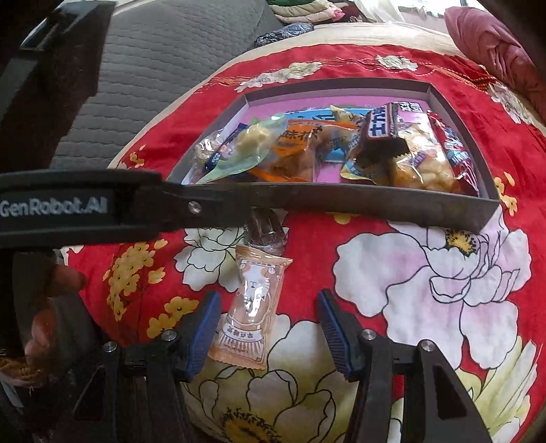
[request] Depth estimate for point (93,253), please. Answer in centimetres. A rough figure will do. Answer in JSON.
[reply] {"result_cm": 22}
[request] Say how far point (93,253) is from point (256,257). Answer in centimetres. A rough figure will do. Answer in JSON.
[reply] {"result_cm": 27}
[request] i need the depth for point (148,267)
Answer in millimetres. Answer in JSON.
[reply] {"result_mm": 176}
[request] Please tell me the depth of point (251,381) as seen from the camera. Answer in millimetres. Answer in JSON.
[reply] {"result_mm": 96}
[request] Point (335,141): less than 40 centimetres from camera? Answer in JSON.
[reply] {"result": true}
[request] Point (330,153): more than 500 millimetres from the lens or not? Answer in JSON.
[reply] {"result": false}
